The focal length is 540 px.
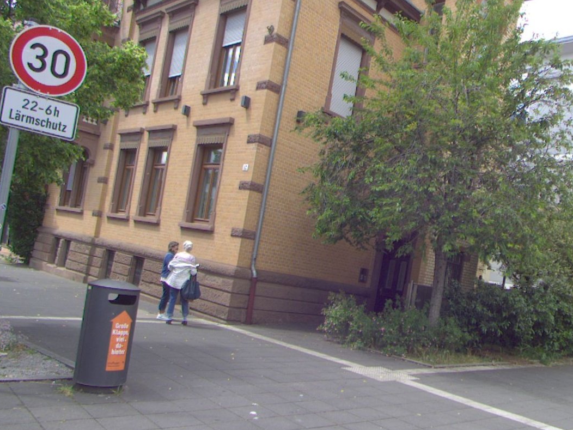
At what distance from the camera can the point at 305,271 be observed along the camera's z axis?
46.0 feet

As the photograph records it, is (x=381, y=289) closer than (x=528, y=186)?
No

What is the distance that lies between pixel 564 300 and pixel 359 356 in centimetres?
642

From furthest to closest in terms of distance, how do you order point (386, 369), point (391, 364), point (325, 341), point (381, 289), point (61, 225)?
point (61, 225) > point (381, 289) > point (325, 341) > point (391, 364) > point (386, 369)

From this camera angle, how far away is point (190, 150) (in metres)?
15.2

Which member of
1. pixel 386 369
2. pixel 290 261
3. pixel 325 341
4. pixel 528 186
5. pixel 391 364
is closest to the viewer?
pixel 386 369

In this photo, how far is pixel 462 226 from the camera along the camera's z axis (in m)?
8.59

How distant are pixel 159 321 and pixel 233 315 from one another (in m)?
1.66

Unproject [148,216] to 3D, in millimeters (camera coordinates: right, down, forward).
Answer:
(-3962, 101, 16734)

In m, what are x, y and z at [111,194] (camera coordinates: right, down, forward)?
(-5.51, -0.56, 18.60)

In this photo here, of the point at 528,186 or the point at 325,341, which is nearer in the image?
the point at 528,186

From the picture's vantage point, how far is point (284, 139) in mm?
13372

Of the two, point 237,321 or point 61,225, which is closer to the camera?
point 237,321

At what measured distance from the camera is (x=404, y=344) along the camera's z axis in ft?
34.0

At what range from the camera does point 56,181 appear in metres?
7.77

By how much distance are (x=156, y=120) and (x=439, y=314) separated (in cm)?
1033

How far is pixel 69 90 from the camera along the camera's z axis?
5383 millimetres

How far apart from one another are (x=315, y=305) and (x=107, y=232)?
26.0ft

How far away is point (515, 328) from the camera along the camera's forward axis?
10842mm

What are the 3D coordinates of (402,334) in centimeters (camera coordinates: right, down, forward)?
(227, 225, 1021)

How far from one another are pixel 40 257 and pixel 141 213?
24.0 ft

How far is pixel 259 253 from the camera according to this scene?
13068 millimetres

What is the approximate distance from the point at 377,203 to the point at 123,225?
10546 mm
